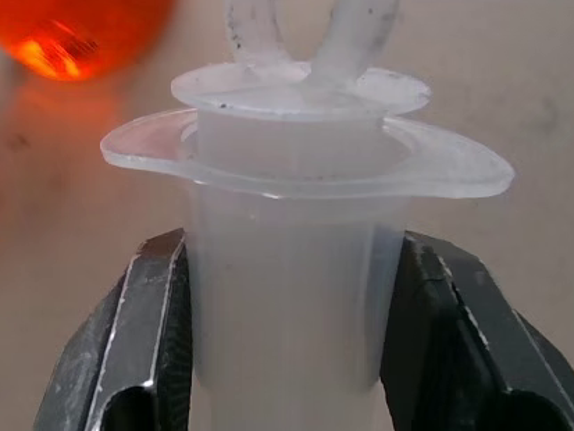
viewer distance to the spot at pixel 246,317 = 0.079 m
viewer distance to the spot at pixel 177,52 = 0.182 m
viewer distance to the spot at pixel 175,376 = 0.065 m
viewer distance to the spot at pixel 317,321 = 0.080 m
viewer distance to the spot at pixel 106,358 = 0.061 m
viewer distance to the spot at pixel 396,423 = 0.078 m
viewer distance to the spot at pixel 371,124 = 0.070 m
